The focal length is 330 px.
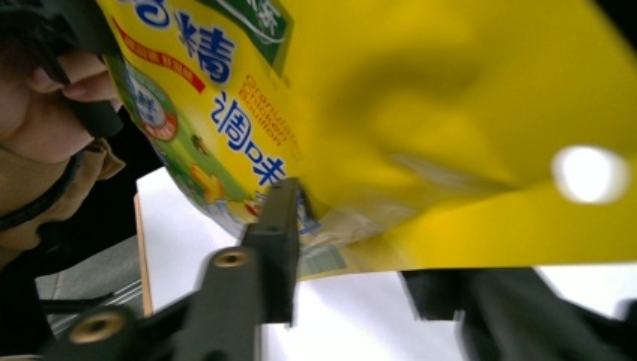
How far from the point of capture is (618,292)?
0.20 m

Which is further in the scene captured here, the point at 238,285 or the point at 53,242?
the point at 53,242

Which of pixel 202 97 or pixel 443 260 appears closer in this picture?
pixel 443 260

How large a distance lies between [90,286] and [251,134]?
5.371 feet

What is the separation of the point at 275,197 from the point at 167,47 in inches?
2.87

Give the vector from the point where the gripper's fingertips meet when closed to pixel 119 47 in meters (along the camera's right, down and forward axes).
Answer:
(-0.090, -0.061, 0.020)

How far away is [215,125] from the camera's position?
134 millimetres

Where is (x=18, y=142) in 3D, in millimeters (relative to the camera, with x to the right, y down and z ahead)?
(-208, -27, 226)

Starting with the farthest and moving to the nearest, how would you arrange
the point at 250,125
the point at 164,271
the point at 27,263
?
the point at 27,263, the point at 164,271, the point at 250,125

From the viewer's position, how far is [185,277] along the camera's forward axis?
30.7 cm

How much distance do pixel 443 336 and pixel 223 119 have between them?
18.6 centimetres

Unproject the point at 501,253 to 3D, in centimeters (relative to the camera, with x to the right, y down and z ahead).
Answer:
(3.4, 1.4, 6.1)

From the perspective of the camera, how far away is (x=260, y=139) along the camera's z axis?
124mm

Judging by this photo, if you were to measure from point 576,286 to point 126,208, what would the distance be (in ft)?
4.88

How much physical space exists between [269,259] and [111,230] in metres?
1.57

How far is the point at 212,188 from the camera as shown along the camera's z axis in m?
0.17

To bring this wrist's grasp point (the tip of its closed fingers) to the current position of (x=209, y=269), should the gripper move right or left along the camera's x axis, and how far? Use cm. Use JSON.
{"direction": "left", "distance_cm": 3.2}

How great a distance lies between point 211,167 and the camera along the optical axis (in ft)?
0.51

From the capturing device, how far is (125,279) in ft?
4.49

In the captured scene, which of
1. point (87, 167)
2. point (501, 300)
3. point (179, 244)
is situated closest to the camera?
point (501, 300)

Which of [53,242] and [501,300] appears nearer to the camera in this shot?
[501,300]

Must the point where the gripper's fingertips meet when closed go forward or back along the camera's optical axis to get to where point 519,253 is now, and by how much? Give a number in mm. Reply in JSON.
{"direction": "back", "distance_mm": 54}

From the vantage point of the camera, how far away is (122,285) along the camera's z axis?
52.70 inches

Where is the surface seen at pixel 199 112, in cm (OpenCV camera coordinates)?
(-4.9, -2.8, 13.5)

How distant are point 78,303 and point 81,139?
1353 millimetres

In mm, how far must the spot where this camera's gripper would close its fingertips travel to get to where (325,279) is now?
169

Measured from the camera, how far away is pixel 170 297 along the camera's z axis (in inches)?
11.48
